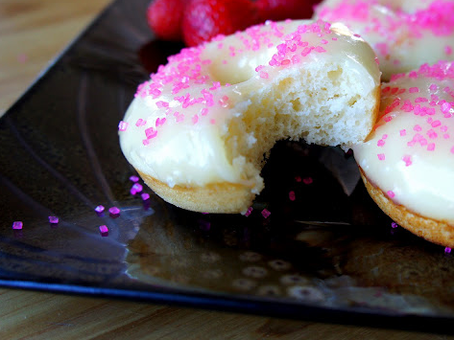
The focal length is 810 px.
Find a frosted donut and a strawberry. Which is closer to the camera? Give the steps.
Frosted donut: pixel (248, 109), depth ≈ 22.3 cm
Strawberry: pixel (178, 1), depth ≈ 31.6 cm
Depths: 22.3 < 31.6
Closer to the camera: frosted donut
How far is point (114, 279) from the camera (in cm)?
20.0
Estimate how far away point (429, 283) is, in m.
0.205
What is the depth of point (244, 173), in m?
0.219
